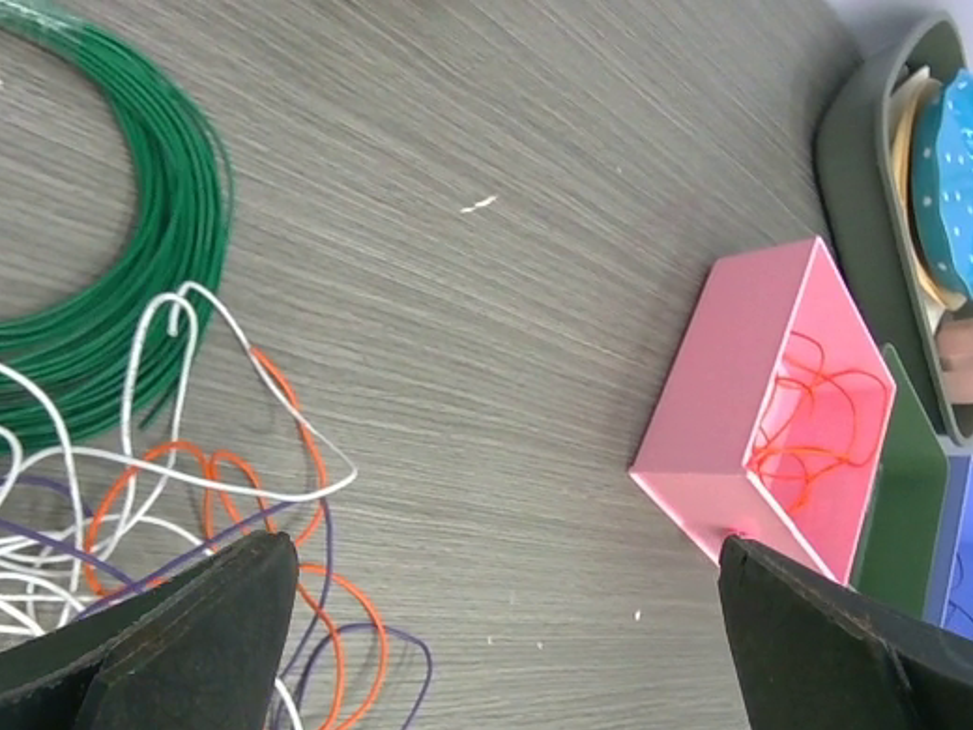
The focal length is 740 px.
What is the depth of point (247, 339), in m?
0.261
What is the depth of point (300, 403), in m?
0.275
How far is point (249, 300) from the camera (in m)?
0.261
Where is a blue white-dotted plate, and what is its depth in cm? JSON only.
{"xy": [958, 150], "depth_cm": 61.4}
